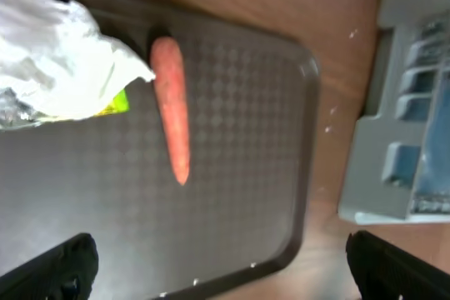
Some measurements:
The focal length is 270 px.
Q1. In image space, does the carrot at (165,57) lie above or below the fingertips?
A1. above

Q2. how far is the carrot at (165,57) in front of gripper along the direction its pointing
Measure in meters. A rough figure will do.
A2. approx. 0.16 m

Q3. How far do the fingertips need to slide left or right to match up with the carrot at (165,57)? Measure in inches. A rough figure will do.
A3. left: 2 in

